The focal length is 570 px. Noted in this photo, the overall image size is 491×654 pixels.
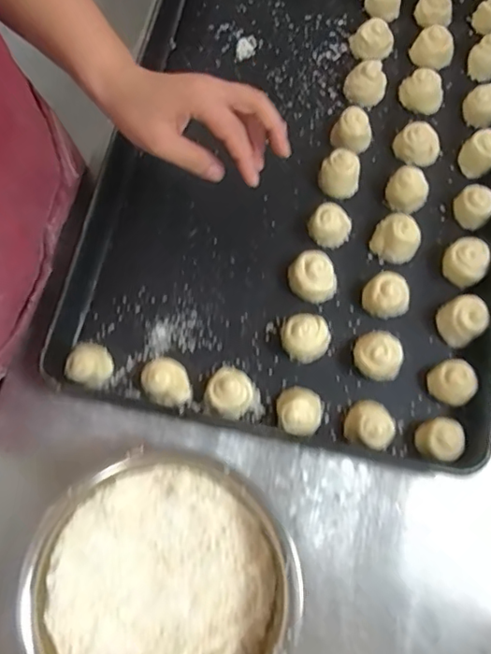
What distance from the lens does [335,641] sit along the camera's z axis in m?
0.480

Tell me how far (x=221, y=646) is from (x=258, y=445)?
163mm

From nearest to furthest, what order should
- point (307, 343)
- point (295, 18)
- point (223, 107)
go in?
1. point (223, 107)
2. point (307, 343)
3. point (295, 18)

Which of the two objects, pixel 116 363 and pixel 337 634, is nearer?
pixel 337 634

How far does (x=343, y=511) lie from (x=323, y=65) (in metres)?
0.477

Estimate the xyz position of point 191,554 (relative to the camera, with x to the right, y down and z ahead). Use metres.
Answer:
(-0.044, 0.185, 0.472)

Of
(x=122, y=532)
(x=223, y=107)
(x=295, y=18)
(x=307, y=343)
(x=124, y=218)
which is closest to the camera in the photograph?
(x=223, y=107)

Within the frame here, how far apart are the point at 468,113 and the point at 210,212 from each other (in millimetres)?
295

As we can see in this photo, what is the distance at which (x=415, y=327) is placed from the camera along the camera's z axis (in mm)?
550

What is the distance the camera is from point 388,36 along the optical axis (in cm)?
62.4

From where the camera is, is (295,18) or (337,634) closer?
(337,634)

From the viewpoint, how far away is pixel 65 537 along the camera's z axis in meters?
0.450

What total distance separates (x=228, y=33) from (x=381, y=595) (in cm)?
60.7

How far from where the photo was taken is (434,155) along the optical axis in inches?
23.20

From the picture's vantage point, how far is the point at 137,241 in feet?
1.921

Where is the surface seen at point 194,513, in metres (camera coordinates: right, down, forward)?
(-0.042, 0.153, 0.475)

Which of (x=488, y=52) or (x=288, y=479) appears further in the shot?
(x=488, y=52)

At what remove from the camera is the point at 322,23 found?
2.121 feet

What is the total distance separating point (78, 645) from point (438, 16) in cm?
70.6

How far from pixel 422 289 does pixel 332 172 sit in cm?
14.7

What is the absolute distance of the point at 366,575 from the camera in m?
0.492

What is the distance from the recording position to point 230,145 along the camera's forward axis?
1.360 ft

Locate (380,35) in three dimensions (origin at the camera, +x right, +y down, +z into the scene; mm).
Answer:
(148, -321, 607)
